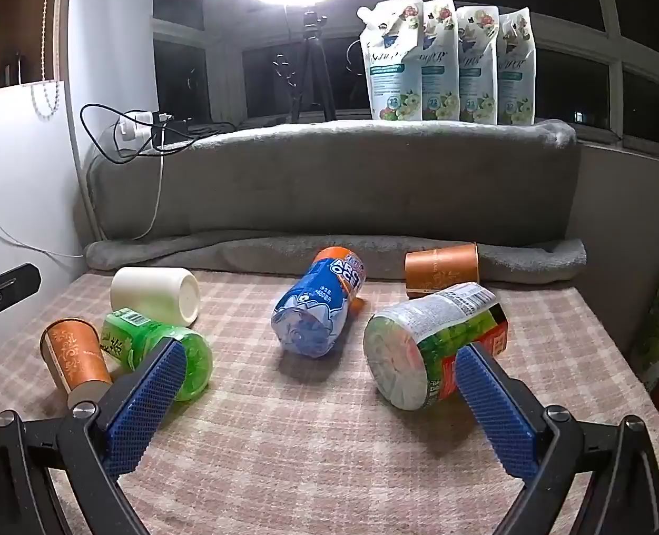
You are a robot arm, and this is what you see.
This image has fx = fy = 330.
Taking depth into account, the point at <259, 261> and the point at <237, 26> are 108 cm apart.
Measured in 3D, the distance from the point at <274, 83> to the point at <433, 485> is 131 cm.
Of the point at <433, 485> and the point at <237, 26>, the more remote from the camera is the point at <237, 26>.
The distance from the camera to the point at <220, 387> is 28 cm.
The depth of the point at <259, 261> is 46 cm.
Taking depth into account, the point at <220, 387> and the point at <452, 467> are 21 cm apart.
